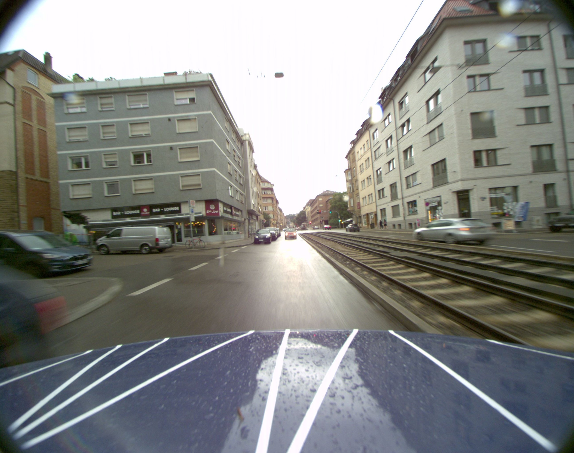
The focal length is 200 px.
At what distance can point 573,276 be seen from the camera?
4997 mm

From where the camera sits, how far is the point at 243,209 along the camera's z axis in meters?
29.4

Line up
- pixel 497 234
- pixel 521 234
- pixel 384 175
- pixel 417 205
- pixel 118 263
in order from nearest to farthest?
pixel 497 234, pixel 118 263, pixel 521 234, pixel 417 205, pixel 384 175

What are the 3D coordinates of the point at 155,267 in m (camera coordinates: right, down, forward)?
(-6.23, 1.82, 9.46)

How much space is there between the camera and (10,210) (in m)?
19.4

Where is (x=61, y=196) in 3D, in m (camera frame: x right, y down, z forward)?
(-26.61, -3.83, 23.67)

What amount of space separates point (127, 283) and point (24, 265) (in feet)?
13.9

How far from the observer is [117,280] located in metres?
7.33

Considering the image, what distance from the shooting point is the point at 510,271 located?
5.98 metres

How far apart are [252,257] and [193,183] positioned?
39.6 ft

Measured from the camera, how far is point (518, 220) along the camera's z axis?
53.2 feet

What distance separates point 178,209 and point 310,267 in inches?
642

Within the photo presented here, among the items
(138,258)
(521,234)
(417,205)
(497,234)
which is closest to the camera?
(497,234)

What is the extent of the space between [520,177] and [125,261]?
32128 millimetres

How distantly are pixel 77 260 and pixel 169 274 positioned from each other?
388cm

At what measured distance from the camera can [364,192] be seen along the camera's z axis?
4267cm

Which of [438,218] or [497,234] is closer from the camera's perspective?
[497,234]

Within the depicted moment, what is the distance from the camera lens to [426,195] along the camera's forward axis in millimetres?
23432

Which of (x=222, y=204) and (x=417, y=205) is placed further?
(x=417, y=205)

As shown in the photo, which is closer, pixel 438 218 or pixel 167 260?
pixel 167 260

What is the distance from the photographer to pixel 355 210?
49.3 m

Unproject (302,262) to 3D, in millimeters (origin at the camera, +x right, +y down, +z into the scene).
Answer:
(671, 1586, 9576)

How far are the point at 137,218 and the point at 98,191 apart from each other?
4.38 meters
